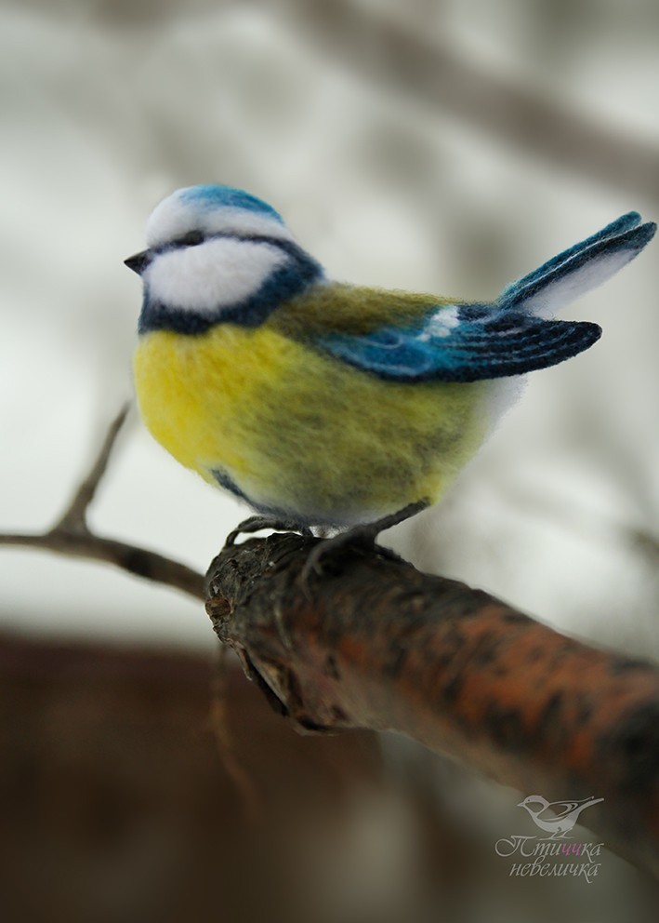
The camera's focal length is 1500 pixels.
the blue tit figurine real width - 2.4 inches
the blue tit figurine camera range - 11.5 inches
